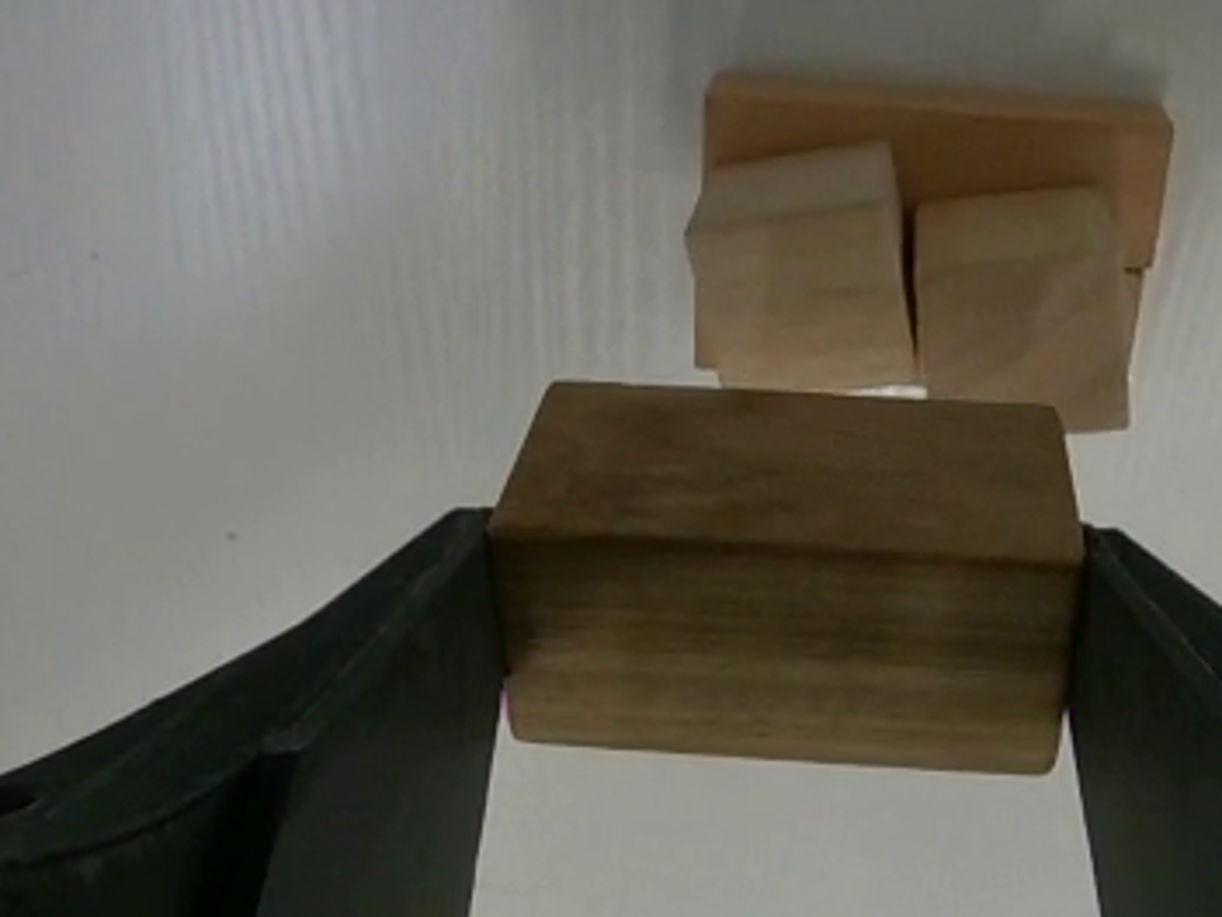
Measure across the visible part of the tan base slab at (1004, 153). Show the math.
Physical size ~ 7.5 cm
Edges: (712, 84), (1165, 191)
Size in pixels = sqrt((1165 - 712)**2 + (191 - 84)**2) = 465 px
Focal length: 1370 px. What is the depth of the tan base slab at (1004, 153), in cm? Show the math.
Distance from the camera = focal length * physical size / size in pixels = 1370 * 7.5 / 465 = 22.1 cm
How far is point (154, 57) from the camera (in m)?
0.23
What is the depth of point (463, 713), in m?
0.13
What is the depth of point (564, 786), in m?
0.30
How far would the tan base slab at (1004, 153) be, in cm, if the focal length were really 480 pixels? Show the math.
Distance from the camera = focal length * physical size / size in pixels = 480 * 7.5 / 465 = 7.7 cm
